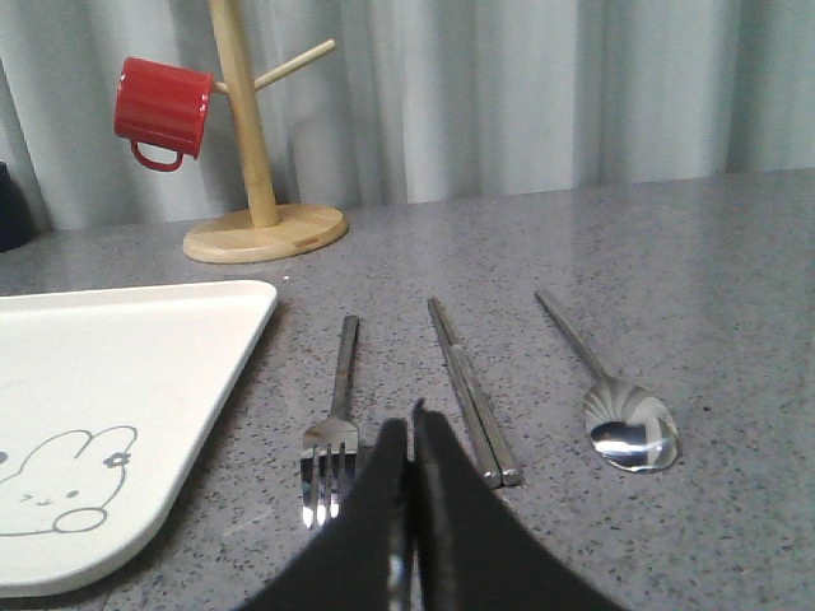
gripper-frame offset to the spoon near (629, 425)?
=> The fingertips will meet the spoon near (629, 425) after a gripper-frame move of 9.1 centimeters to the right, 7.5 centimeters down and 13.1 centimeters forward.
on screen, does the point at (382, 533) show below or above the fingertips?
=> In the camera image, the point at (382, 533) is below the fingertips.
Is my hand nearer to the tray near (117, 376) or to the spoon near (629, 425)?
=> The spoon is the closer one.
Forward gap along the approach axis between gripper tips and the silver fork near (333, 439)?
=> Something like 12.8 centimeters.
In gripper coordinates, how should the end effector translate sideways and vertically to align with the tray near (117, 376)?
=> Aligning the claw with the tray near (117, 376) in the end effector's frame takes 16.6 centimeters to the left and 10.0 centimeters down.
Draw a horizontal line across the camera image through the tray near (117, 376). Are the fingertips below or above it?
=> In the camera image, the fingertips are below the tray near (117, 376).
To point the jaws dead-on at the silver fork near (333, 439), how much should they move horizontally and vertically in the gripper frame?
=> It's 3.4 centimeters to the left and 8.1 centimeters down in the gripper's frame.
